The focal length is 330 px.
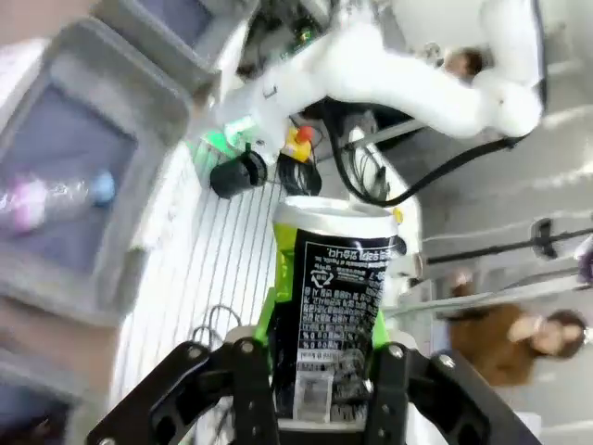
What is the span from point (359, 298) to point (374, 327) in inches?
0.53

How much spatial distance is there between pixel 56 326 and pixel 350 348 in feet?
1.180

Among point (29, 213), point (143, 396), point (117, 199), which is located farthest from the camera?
point (117, 199)

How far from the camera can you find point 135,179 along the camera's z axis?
43.5 centimetres

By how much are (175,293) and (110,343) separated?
120 mm

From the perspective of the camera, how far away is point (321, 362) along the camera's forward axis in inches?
4.59

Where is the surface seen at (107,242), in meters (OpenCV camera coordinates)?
(-0.251, 0.003, 0.381)

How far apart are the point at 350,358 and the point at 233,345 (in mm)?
42

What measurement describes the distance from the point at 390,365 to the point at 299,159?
0.635 meters

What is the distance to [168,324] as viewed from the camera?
417mm

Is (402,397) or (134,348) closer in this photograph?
(402,397)

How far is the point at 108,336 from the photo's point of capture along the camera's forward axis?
349 mm

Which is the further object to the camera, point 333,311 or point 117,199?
point 117,199

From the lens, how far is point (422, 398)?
0.341 feet

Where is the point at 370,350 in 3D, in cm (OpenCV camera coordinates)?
(2.4, 4.0, 11.4)

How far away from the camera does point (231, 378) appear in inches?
4.13

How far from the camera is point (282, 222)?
0.114 metres

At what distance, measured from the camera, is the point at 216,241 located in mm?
526

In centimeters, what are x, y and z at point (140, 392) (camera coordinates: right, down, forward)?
(-4.8, 4.5, 8.4)

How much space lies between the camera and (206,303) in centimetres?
47.4

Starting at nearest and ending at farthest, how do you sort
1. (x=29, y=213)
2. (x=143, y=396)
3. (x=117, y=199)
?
(x=143, y=396) → (x=29, y=213) → (x=117, y=199)
